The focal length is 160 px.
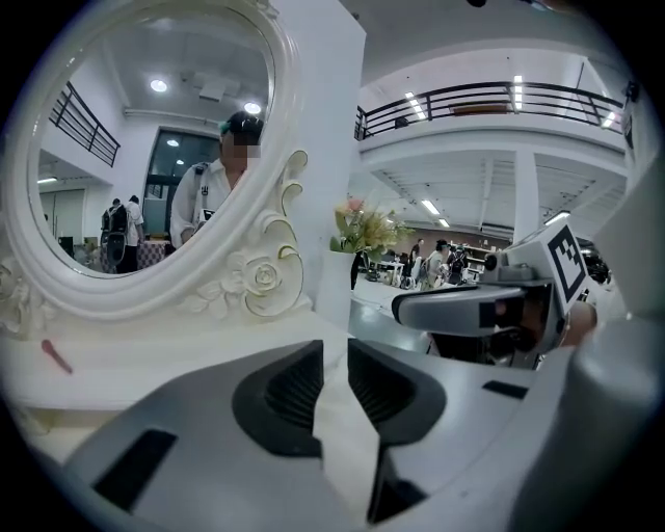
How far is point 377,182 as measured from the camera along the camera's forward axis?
327.0 centimetres

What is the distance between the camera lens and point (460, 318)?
0.084 m

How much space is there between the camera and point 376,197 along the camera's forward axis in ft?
0.899

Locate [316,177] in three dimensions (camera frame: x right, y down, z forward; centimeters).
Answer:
(-3.8, -20.3, 32.6)

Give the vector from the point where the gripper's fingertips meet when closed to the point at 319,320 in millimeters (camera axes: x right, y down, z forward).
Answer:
(-37, 63, 216)

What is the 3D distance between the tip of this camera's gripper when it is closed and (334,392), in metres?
0.189

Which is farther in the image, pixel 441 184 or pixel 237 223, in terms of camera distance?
pixel 441 184

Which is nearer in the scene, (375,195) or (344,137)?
(375,195)

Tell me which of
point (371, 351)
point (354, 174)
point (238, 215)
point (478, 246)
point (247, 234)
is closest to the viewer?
point (371, 351)

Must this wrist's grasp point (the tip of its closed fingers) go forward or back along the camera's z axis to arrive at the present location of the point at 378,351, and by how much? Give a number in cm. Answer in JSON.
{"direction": "back", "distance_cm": 3.3}

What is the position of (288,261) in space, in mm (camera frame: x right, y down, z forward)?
(-83, -10, 286)

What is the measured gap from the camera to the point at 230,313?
22.9cm

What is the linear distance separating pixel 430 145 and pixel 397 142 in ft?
1.696

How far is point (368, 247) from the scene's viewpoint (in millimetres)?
322

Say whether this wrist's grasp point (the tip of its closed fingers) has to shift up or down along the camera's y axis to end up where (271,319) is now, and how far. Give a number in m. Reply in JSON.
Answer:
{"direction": "down", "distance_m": 0.049}

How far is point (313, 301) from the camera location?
1.202 feet

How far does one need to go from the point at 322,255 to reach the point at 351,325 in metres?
1.787

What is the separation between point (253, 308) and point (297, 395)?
0.216 m

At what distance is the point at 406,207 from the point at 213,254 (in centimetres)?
488.8

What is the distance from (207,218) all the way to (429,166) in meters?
3.310

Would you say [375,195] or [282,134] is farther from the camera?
[375,195]

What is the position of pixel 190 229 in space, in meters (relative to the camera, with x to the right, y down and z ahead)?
(-0.208, -0.055, 0.180)

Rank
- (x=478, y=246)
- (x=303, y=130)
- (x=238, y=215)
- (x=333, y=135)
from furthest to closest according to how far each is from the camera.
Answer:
(x=478, y=246), (x=333, y=135), (x=303, y=130), (x=238, y=215)

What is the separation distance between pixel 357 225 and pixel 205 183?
0.918 ft

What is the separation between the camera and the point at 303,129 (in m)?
0.270

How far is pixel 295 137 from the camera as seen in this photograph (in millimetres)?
228

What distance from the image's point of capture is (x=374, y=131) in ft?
8.156
